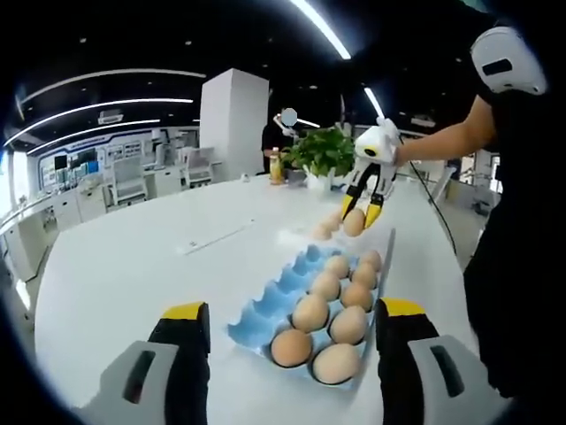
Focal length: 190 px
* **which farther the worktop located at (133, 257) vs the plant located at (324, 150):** the plant
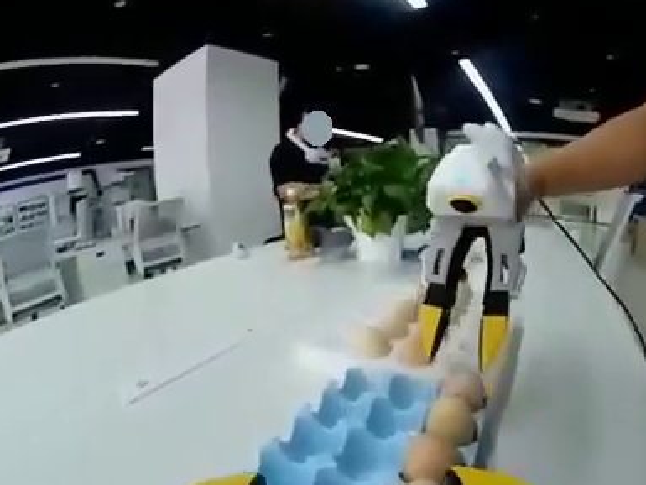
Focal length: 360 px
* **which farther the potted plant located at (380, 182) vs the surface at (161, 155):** the surface at (161, 155)
